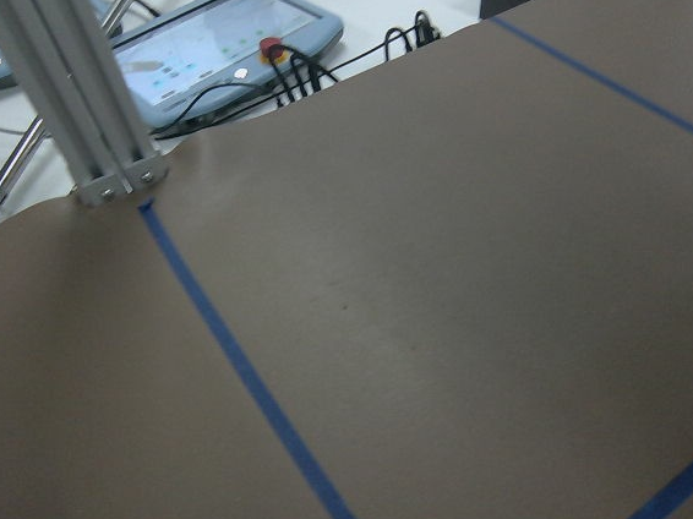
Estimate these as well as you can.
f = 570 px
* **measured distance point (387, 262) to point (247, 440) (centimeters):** 14.6
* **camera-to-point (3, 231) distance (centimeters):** 42.2
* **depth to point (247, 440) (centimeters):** 31.1
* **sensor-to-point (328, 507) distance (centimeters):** 28.6
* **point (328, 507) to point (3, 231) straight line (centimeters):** 31.9
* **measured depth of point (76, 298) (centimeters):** 37.8
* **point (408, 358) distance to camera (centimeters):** 33.7
